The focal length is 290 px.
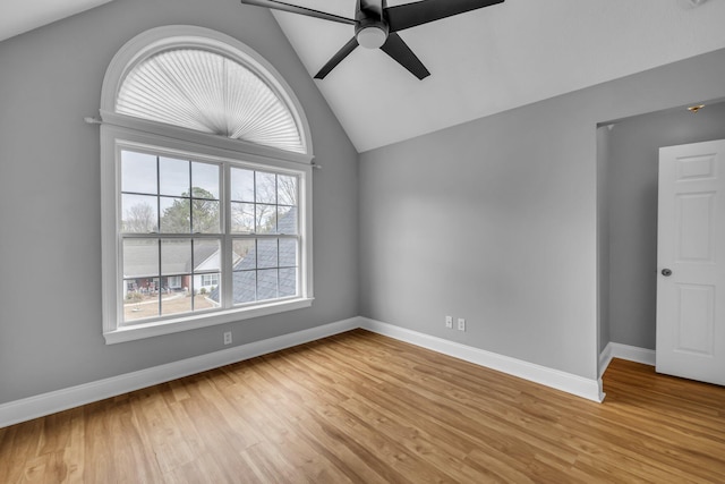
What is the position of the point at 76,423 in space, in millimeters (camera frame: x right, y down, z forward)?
(-2006, 1271, 2064)

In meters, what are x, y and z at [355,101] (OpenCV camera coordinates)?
(-0.09, -1.73, 3.62)

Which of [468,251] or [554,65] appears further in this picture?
[468,251]

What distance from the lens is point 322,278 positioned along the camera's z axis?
3.88 meters

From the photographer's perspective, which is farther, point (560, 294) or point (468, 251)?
point (468, 251)

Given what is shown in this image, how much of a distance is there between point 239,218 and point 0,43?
1.99 m

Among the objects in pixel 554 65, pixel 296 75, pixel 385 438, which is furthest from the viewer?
pixel 296 75

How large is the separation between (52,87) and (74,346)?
1.95 meters

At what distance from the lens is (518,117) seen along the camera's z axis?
272cm

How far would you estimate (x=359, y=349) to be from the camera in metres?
3.40

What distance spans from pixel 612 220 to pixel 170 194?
4513mm

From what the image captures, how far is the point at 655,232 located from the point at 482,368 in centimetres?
221

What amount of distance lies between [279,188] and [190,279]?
139 centimetres

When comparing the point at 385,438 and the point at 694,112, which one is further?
the point at 694,112

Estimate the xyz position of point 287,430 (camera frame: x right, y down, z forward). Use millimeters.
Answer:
(-510, 1274, 1994)

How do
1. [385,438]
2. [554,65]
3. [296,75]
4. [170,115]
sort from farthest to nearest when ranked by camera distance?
[296,75] → [170,115] → [554,65] → [385,438]

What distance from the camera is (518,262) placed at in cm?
275

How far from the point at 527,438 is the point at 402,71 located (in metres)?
3.27

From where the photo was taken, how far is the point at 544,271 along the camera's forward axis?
2.60 meters

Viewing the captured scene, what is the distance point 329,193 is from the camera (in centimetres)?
395

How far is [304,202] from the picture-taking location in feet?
12.2

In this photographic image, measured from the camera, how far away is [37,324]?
84.4 inches

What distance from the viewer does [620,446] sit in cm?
180
